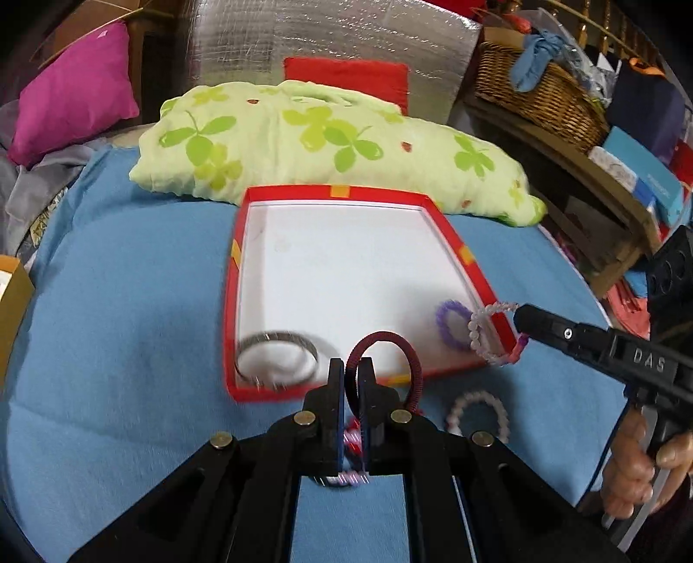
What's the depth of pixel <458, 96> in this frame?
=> 74.3 cm
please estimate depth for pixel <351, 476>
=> 15.2 cm
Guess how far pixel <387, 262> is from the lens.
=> 29.5 cm
